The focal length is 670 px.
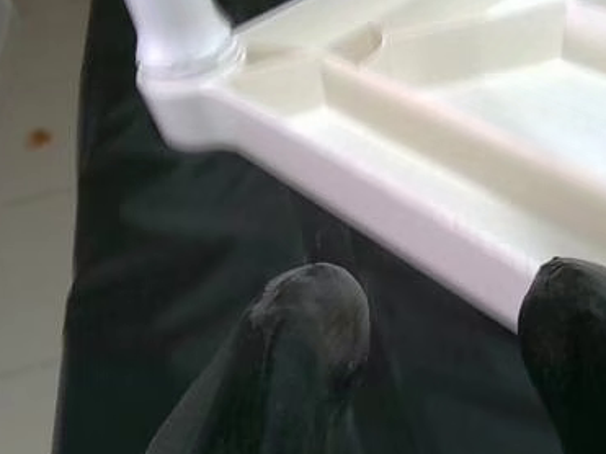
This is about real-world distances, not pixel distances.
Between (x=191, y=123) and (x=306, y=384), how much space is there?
23.2cm

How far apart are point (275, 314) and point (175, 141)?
0.765 ft

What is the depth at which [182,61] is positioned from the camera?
27.6 centimetres

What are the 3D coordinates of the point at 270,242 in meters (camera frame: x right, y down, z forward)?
(-0.012, 0.006, 0.265)

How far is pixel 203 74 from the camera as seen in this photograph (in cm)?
27.8

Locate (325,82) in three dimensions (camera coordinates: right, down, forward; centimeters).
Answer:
(1.0, -6.1, 28.6)

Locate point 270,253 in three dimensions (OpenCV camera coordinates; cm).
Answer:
(-1.2, 1.1, 26.0)

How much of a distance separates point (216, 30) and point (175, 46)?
1.8cm

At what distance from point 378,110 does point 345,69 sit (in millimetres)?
24

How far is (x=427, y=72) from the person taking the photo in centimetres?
29.4

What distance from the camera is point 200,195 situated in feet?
0.98

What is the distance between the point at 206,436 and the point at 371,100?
0.715ft

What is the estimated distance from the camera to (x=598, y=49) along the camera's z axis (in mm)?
284

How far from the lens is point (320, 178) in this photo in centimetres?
25.3

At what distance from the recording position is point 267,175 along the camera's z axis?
294 millimetres

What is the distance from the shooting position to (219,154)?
0.32 metres

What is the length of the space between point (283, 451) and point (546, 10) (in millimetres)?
300

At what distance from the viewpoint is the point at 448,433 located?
18.5cm
